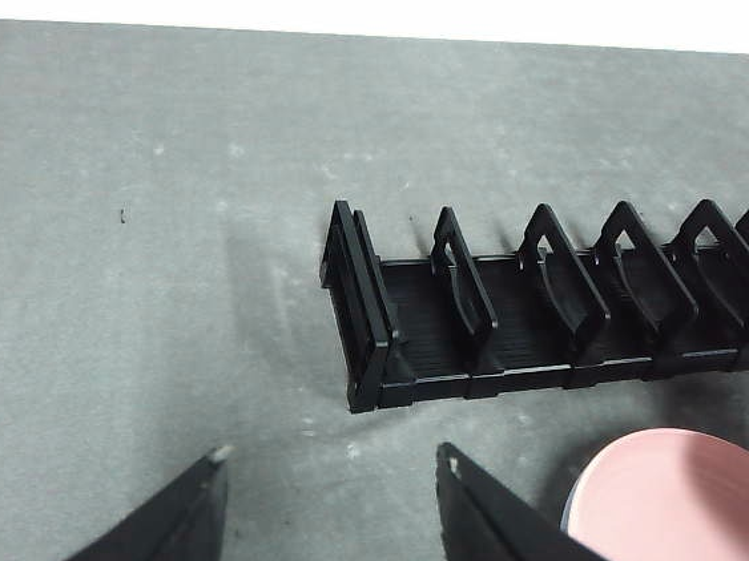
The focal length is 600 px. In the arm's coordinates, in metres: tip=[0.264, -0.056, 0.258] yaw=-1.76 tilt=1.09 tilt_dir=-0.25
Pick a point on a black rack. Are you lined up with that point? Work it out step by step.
Black rack: at (546, 315)
Going straight down, the gripper lands: below the image
Offset right in the image ~ 0.187 m
Offset up in the image ~ 0.250 m
Image right, in the arm's axes = (cos(yaw), sin(yaw)) = (cos(-1.76), sin(-1.76)) = (-0.188, -0.982)
Image up, in the arm's axes = (-sin(yaw), cos(yaw)) = (0.982, -0.188)
Move = offset right * image right + offset up * image up = 0.187 * (-0.188, -0.982) + 0.250 * (0.982, -0.188) = (0.210, -0.231) m
Target = tip + move = (0.264, -0.056) + (0.210, -0.231) = (0.474, -0.287) m
Length of the move = sqrt(0.210**2 + (-0.231)**2) = 0.312 m
Lined up (within 0.02 m)? 0.312 >= 0.02, so no
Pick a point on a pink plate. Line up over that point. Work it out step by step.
Pink plate: at (659, 504)
Going straight down, the gripper lands: below the image
Offset right in the image ~ 0.235 m
Offset up in the image ~ 0.110 m
Image right, in the arm's axes = (cos(yaw), sin(yaw)) = (cos(-1.76), sin(-1.76)) = (-0.188, -0.982)
Image up, in the arm's axes = (-sin(yaw), cos(yaw)) = (0.982, -0.188)
Move = offset right * image right + offset up * image up = 0.235 * (-0.188, -0.982) + 0.110 * (0.982, -0.188) = (0.064, -0.251) m
Target = tip + move = (0.264, -0.056) + (0.064, -0.251) = (0.328, -0.307) m
Length of the move = sqrt(0.064**2 + (-0.251)**2) = 0.259 m
Lined up already (within 0.02 m)? 0.259 >= 0.02, so no
